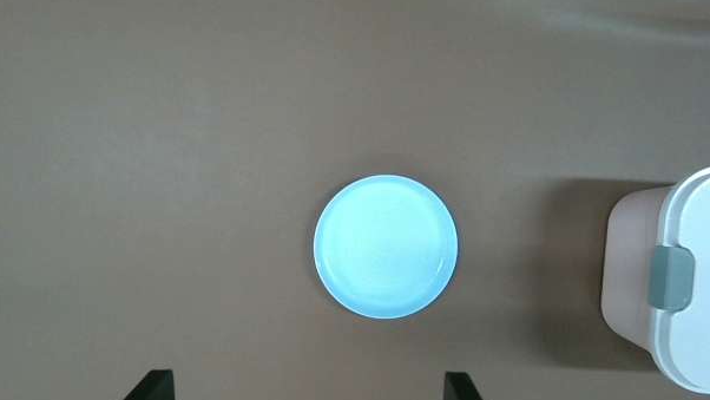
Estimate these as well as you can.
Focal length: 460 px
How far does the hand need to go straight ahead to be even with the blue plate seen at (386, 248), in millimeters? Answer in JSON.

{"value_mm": 441}

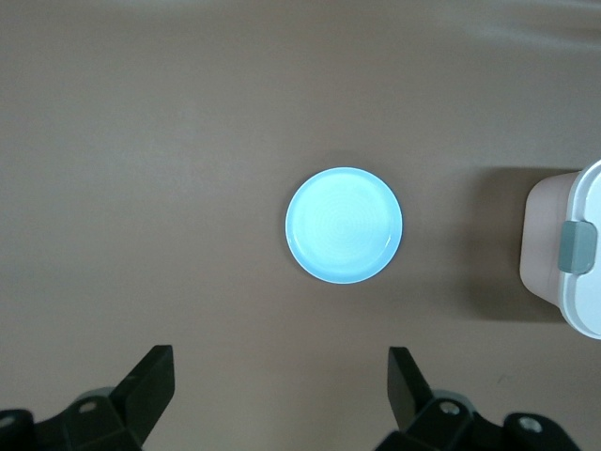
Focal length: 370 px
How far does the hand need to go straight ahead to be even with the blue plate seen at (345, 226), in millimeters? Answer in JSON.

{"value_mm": 433}

